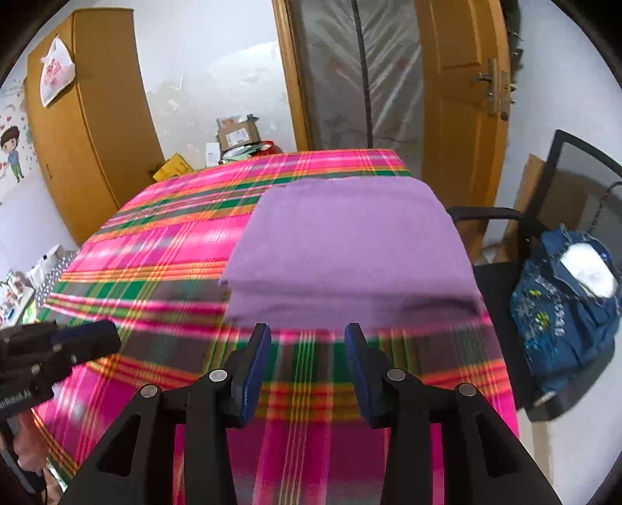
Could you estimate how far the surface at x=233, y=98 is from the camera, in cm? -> about 107.5 centimetres
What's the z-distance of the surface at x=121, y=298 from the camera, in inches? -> about 9.8 inches
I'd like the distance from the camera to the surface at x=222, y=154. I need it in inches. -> about 46.8 inches
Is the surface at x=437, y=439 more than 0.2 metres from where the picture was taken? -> no
